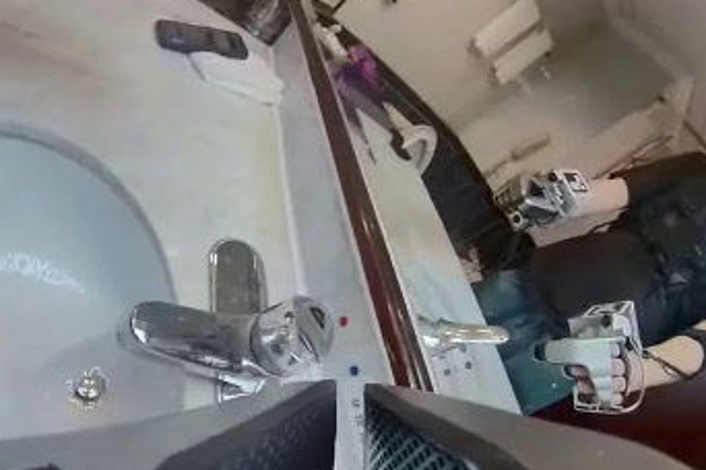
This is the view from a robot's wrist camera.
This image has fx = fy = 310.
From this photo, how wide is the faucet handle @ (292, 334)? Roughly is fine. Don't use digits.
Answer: six centimetres
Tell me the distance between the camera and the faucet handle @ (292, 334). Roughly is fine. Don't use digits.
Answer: twenty-one centimetres
